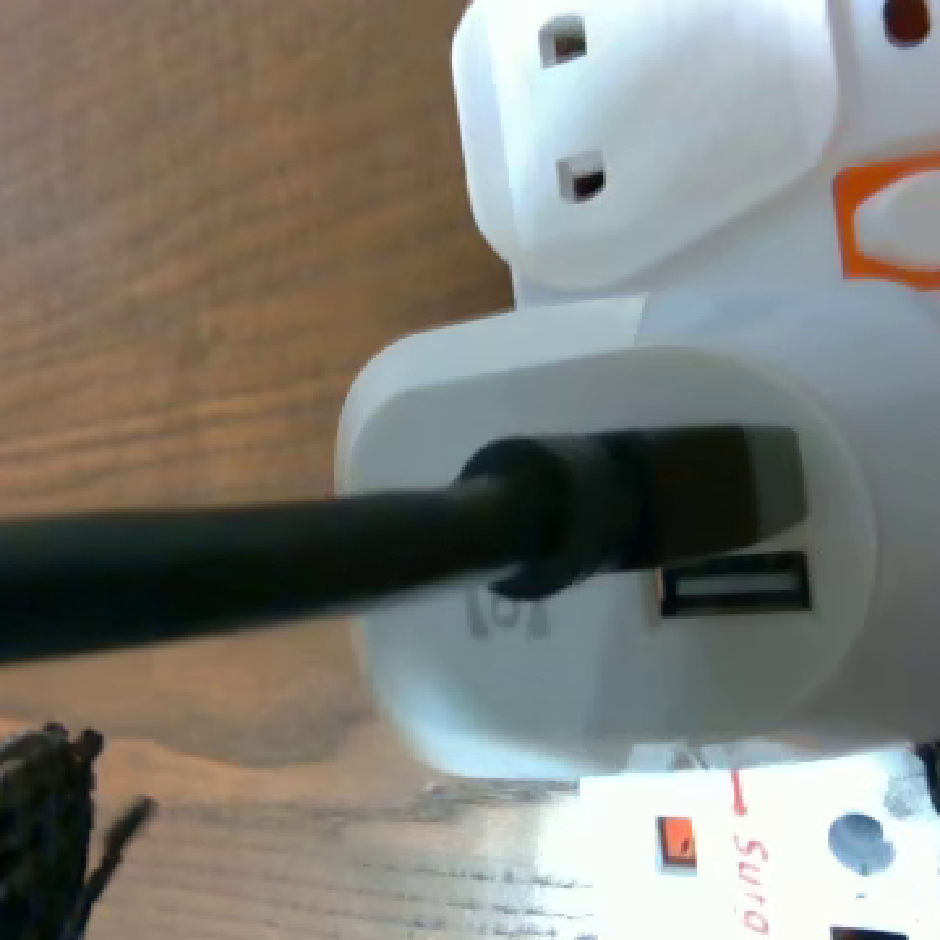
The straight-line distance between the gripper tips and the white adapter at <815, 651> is 41 millimeters.
